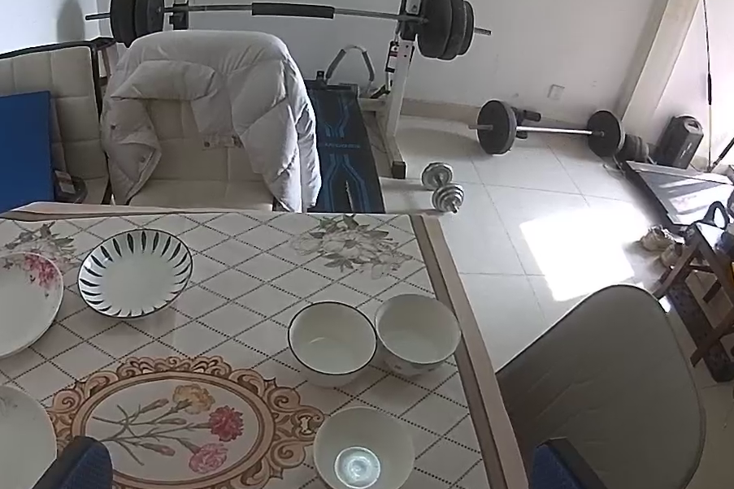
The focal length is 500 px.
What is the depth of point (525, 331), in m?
1.702
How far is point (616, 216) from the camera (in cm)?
225.3
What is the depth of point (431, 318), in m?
0.689
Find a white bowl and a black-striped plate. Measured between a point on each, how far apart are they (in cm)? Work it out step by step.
White bowl: at (330, 337), depth ≈ 68.7 cm
Black-striped plate: at (136, 271), depth ≈ 75.9 cm
Difference across the image ≈ 32.1 cm
Depth difference = 75.9 - 68.7 = 7.2 cm
Distance = √(difference across the image² + depth difference²) = √(32.1² + 7.2²) = 32.9 cm
